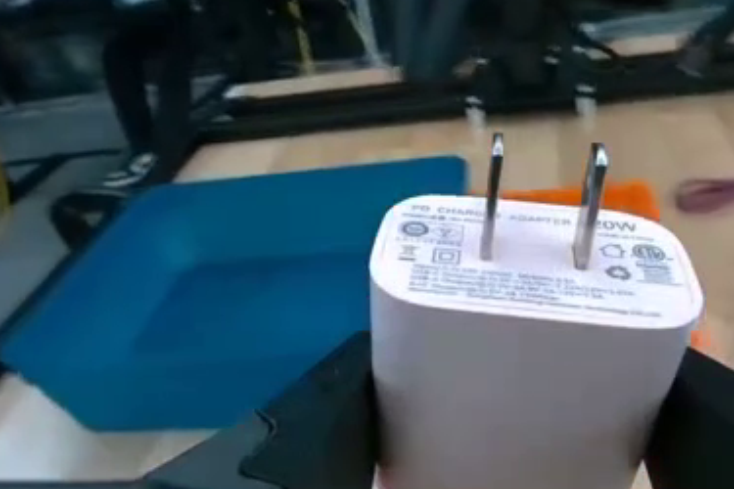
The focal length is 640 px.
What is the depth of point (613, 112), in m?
0.601
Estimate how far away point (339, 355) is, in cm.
9.3
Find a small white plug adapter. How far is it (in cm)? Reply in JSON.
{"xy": [531, 339], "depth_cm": 7.9}
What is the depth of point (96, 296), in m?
0.410
